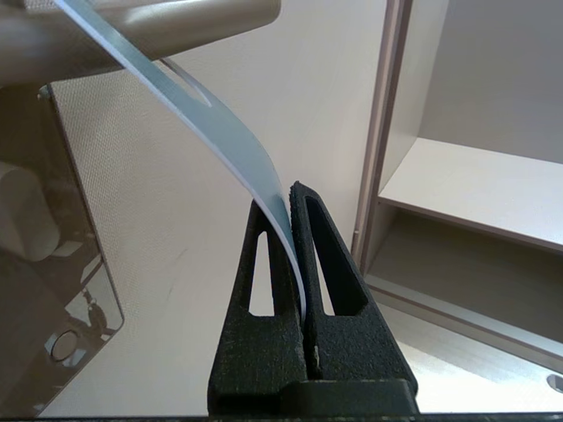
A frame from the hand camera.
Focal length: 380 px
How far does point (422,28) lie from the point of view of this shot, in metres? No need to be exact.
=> ~0.98 metres
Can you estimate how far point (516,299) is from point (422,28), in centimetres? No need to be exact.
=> ~92 centimetres
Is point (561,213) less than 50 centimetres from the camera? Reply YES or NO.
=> NO
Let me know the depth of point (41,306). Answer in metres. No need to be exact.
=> ~0.17 metres
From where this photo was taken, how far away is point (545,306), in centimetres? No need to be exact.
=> ~130 centimetres
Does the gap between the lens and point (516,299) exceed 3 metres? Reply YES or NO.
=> NO
